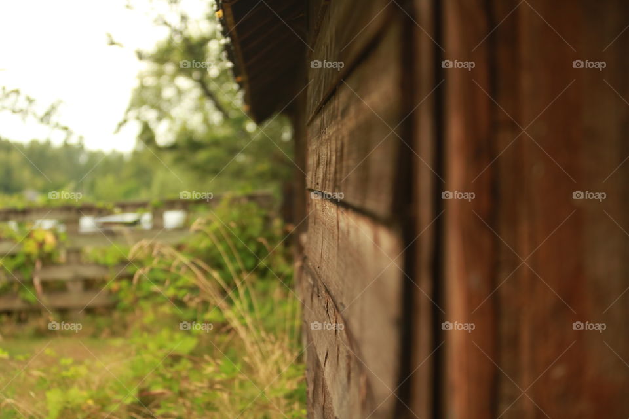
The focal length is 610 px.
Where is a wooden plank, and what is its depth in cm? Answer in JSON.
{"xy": [362, 133], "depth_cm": 70.9}
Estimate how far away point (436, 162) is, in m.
0.568
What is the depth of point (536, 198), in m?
0.583
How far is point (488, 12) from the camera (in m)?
0.567
